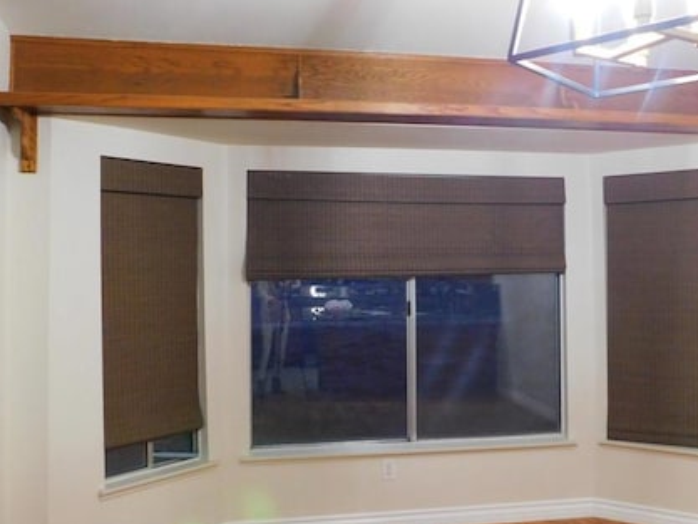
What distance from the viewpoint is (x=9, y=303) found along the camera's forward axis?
294 centimetres

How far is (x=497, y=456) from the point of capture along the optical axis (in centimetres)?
369

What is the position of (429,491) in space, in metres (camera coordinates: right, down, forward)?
(0.48, 1.36, 3.68)

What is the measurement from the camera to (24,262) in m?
2.96

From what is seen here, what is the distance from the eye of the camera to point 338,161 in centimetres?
363

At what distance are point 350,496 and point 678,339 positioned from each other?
6.89 feet

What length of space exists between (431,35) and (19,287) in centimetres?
220

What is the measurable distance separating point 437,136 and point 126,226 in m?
1.66

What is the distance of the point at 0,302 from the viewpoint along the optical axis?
288cm

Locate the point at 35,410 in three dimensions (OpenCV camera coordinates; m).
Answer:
(-1.39, 0.67, 2.98)

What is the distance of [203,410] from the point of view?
3.55 meters

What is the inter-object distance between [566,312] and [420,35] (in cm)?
191

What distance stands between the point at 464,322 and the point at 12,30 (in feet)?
9.19

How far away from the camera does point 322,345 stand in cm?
385

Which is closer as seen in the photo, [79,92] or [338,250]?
[79,92]

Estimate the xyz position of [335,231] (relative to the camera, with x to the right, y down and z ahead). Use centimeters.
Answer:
(-7, -17, 362)

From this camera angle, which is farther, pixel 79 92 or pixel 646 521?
pixel 646 521

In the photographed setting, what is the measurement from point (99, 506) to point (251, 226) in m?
1.58

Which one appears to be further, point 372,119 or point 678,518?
point 678,518

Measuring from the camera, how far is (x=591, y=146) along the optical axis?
3.55 m

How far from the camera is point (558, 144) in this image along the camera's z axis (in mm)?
3518
